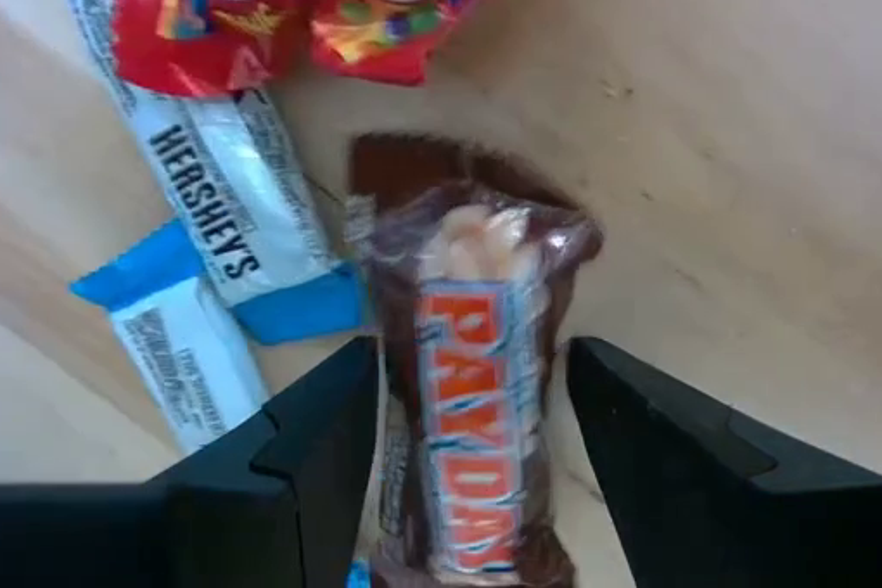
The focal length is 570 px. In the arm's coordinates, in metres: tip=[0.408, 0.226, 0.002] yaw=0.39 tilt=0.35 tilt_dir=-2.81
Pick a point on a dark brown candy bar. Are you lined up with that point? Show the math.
Dark brown candy bar: at (472, 239)
Spot straight below the gripper: (492, 369)
Gap right in the image: about 0.000 m
Gap up in the image: about 0.030 m
Image right, in the arm's axes = (cos(yaw), sin(yaw)) = (cos(0.39), sin(0.39)) = (0.925, 0.380)
Image up, in the arm's axes = (-sin(yaw), cos(yaw)) = (-0.380, 0.925)
Move = gap right * image right + gap up * image up = 0.000 * (0.925, 0.380) + 0.030 * (-0.380, 0.925) = (-0.011, 0.028) m
Target = tip + move = (0.408, 0.226) + (-0.011, 0.028) = (0.397, 0.254) m
Distance to move = sqrt((-0.011)^2 + 0.028^2) = 0.030 m
Lined up (within 0.02 m)? 0.030 >= 0.02, so no
